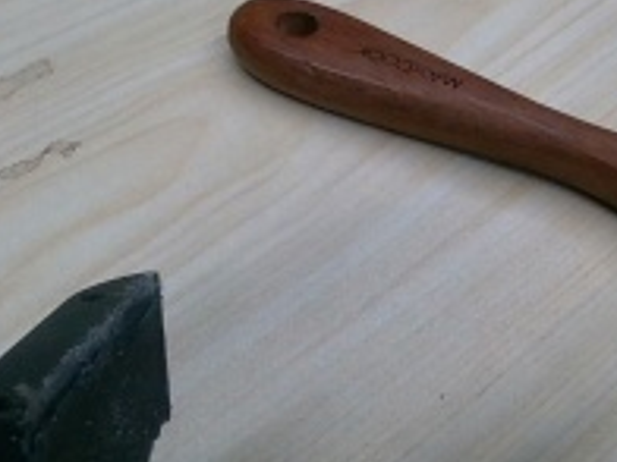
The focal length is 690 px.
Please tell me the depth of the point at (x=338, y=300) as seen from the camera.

0.138 m.

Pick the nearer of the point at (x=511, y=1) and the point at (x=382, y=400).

The point at (x=382, y=400).

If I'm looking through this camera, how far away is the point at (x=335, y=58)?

0.157 m.

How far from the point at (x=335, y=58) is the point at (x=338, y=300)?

0.057 m.

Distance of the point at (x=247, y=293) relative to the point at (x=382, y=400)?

0.035 m.

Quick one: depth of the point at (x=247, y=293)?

0.139 m.

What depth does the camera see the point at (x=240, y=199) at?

0.151 m.

